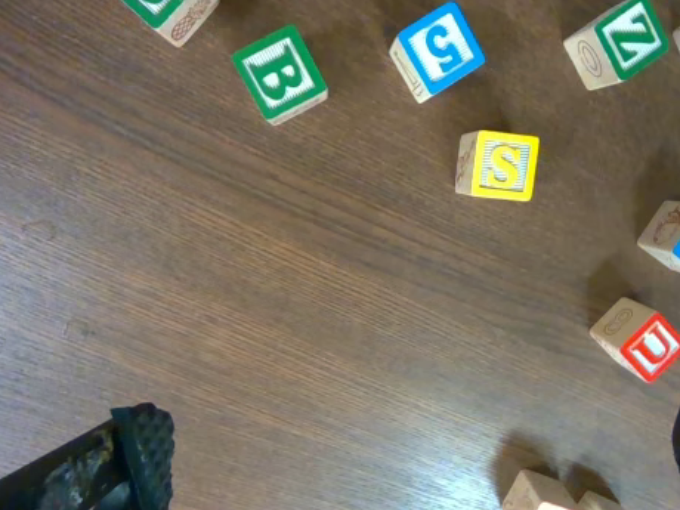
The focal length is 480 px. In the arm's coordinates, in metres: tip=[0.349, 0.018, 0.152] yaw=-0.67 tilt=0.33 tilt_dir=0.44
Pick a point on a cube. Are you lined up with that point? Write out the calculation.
Cube: pixel (620, 43)
Where the gripper would land: (360, 273)
Gap right in the image ≈ 0.119 m
Gap up in the image ≈ 0.114 m
Image right, in the arm's axes = (cos(yaw), sin(yaw)) = (cos(-0.67), sin(-0.67)) = (0.784, -0.621)
Image up, in the arm's axes = (-sin(yaw), cos(yaw)) = (0.621, 0.784)
Move = gap right × image right + gap up × image up = 0.119 × (0.784, -0.621) + 0.114 × (0.621, 0.784) = (0.164, 0.015) m
Goal = tip + move = (0.349, 0.018) + (0.164, 0.015) = (0.513, 0.033) m
Distance to move = √(0.164² + 0.015²) = 0.165 m
Lined up (within 0.02 m)? 0.165 ≥ 0.02, so no
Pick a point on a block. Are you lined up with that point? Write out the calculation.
Block: pixel (435, 52)
Where the gripper would land: (360, 273)
Gap right in the image ≈ 0.031 m
Gap up in the image ≈ 0.105 m
Image right, in the arm's axes = (cos(yaw), sin(yaw)) = (cos(-0.67), sin(-0.67)) = (0.784, -0.621)
Image up, in the arm's axes = (-sin(yaw), cos(yaw)) = (0.621, 0.784)
Move = gap right × image right + gap up × image up = 0.031 × (0.784, -0.621) + 0.105 × (0.621, 0.784) = (0.090, 0.063) m
Goal = tip + move = (0.349, 0.018) + (0.090, 0.063) = (0.439, 0.081) m
Distance to move = √(0.090² + 0.063²) = 0.110 m
Lined up (within 0.02 m)? 0.110 ≥ 0.02, so no
